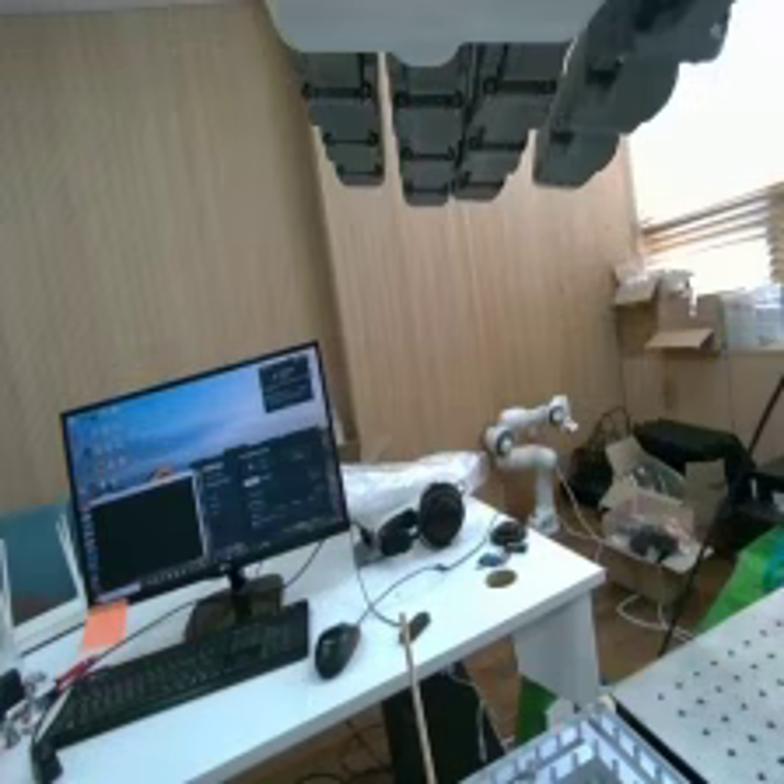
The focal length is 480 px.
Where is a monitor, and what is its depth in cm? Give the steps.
Pixel: (211, 481)
Edges: (71, 513), (334, 441)
Size in pixels = sqrt((334 - 71)**2 + (513 - 441)**2) = 273 px
Actual size ~ 54.5 cm
Depth = focal length * actual size / size in pixels = 480 * 54.5 / 273 = 95.8 cm
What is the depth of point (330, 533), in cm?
103.9
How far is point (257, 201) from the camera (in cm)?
265.8
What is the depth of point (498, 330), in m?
2.96
